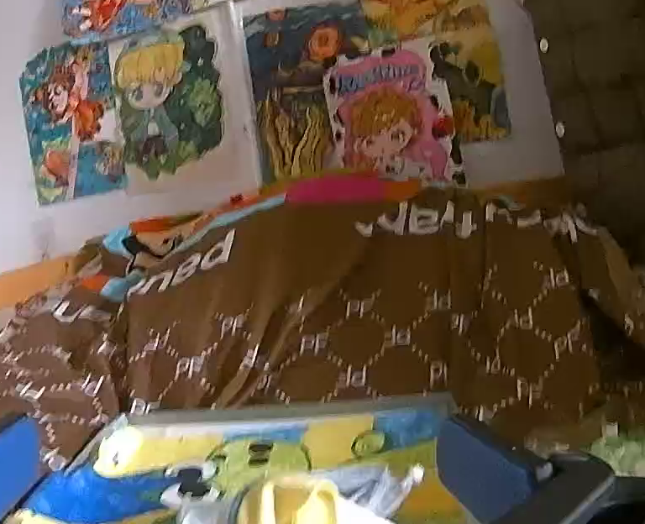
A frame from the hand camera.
Question: Does the gap between the lens and point (369, 18) exceed 0.67 m? Answer yes or no.
Answer: yes

Question: Estimate depth: point (34, 521). Answer in a sentence.
Answer: Point (34, 521) appears at a camera distance of 0.42 m.

Question: Tell me the depth offset from point (542, 261) to point (151, 159). Answer in a sentence.
Answer: Along the depth axis, point (151, 159) lies beyond point (542, 261) by 0.61 m.

Question: What is the distance between the camera and point (117, 132)? Answer in a sentence.
Answer: Point (117, 132) is at a depth of 1.35 m.

Question: What distance separates point (583, 57) from the camera? Answer in a sentence.
Answer: The picture puts point (583, 57) at a depth of 0.86 m.

Question: I'd like to know the distance between point (583, 57) and point (34, 521). Answer in a sentence.
Answer: Point (583, 57) and point (34, 521) sit about 0.92 m from each other.

